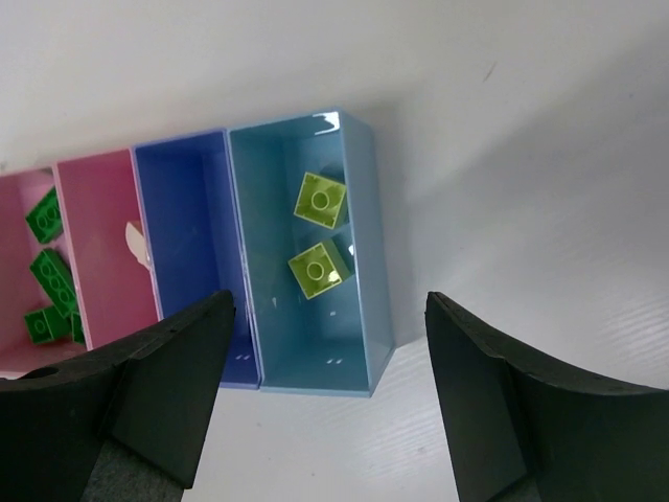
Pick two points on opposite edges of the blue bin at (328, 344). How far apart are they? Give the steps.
Physical span ≈ 16.6 cm
Opposite edges: (298, 117), (331, 394)
Span in pixels = √((331 − 298)² + (394 − 117)²) = 279 px
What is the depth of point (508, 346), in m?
0.09
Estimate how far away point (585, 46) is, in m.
0.24
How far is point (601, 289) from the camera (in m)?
0.26
